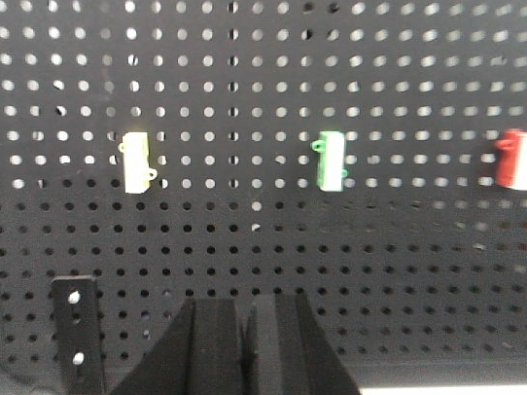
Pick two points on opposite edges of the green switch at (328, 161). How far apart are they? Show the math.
Physical span ~ 3.8 cm
Edges: (327, 131), (330, 190)
Apparent span = sqrt((330 - 327)**2 + (190 - 131)**2) = 59 px
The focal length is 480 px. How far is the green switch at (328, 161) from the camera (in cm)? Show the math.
Depth = focal length * physical span / apparent span = 480 * 3.8 / 59 = 30.9 cm
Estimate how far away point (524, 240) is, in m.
0.349
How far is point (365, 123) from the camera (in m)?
0.324
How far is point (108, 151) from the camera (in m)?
0.317
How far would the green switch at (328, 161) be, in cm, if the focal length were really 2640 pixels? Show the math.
Depth = focal length * physical span / apparent span = 2640 * 3.8 / 59 = 170.0 cm
